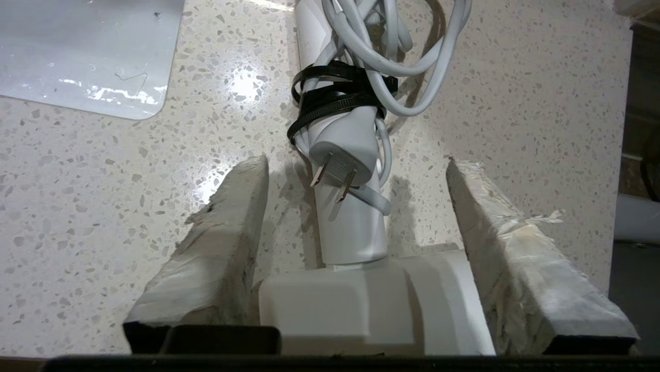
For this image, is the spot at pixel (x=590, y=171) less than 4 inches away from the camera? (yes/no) No.
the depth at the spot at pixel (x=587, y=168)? Around 10.1 inches.
